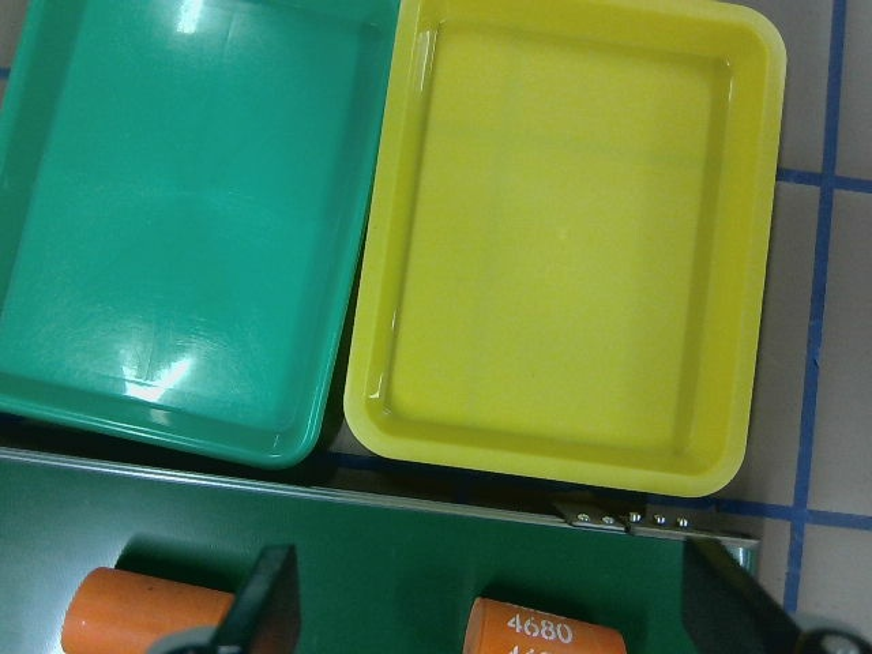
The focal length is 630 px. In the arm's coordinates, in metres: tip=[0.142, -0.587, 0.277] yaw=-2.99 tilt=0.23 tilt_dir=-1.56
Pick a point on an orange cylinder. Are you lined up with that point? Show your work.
Orange cylinder: at (500, 627)
Spot straight below the gripper: (447, 462)
Error right in the image ≈ 0.025 m
Error up in the image ≈ -0.084 m
Image right, in the arm's axes = (cos(yaw), sin(yaw)) = (cos(-2.99), sin(-2.99)) = (-0.989, -0.151)
Image up, in the arm's axes = (-sin(yaw), cos(yaw)) = (0.151, -0.989)
Move = error right × image right + error up × image up = 0.025 × (-0.989, -0.151) + (-0.084) × (0.151, -0.989) = (-0.037, 0.079) m
New position = tip + move = (0.142, -0.587) + (-0.037, 0.079) = (0.105, -0.508) m
Length of the move = √((-0.037)² + 0.079²) = 0.087 m
Lined up (within 0.02 m)? 0.087 ≥ 0.02, so no
